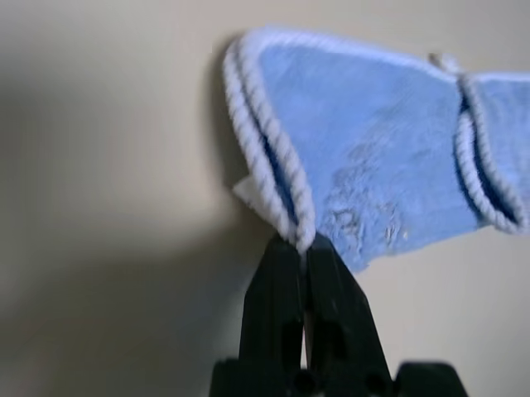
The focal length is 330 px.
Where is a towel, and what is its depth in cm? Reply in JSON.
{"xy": [389, 152], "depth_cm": 15.5}
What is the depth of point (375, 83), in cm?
15.3
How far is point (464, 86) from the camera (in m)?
0.185
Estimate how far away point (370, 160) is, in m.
0.148
